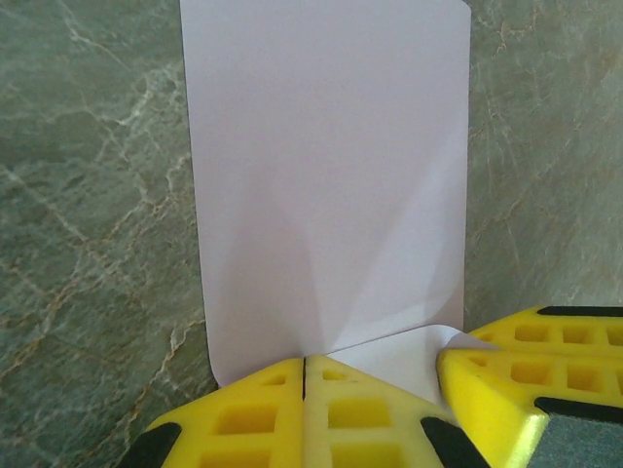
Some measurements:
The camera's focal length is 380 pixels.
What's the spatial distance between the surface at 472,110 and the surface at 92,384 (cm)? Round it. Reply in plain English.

Between the surface at 472,110 and the surface at 92,384, the distance is 14 cm.

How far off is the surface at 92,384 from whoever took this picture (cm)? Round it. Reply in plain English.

The camera sees the surface at 92,384 at a depth of 7 cm.

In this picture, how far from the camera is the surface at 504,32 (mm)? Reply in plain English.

The camera is separated from the surface at 504,32 by 149 mm.

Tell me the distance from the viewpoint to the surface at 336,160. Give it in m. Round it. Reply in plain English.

In this image, the depth of the surface at 336,160 is roughly 0.10 m.

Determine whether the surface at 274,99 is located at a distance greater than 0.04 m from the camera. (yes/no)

yes

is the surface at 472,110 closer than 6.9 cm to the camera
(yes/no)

no

